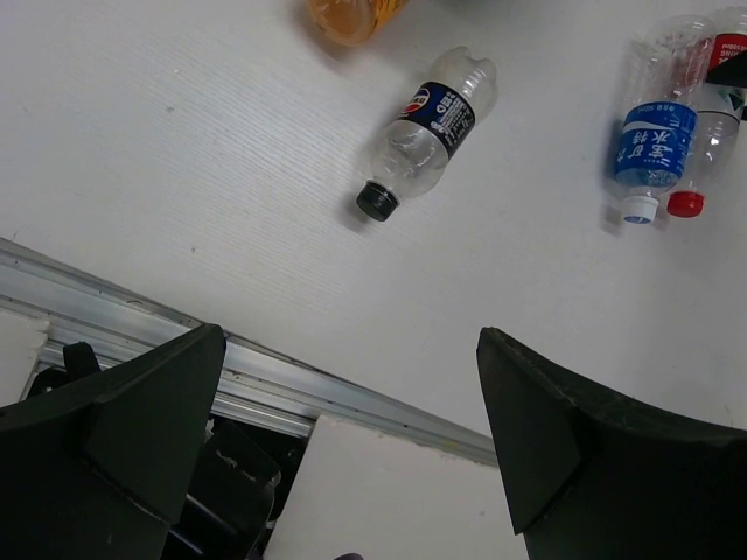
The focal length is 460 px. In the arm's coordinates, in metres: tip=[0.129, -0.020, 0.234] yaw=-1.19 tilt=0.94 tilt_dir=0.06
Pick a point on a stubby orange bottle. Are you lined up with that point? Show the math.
Stubby orange bottle: at (348, 22)
Where the gripper would land if it went straight down: (246, 303)
Gap right in the image ≈ 0.065 m
Gap up in the image ≈ 0.209 m
Image right, in the arm's axes = (cos(yaw), sin(yaw)) = (cos(-1.19), sin(-1.19)) = (0.372, -0.928)
Image up, in the arm's axes = (-sin(yaw), cos(yaw)) = (0.928, 0.372)
Move = gap right × image right + gap up × image up = 0.065 × (0.372, -0.928) + 0.209 × (0.928, 0.372) = (0.218, 0.017) m
Goal = tip + move = (0.129, -0.020) + (0.218, 0.017) = (0.347, -0.003) m
Length of the move = √(0.218² + 0.017²) = 0.219 m
Lined up (within 0.02 m)? 0.219 ≥ 0.02, so no
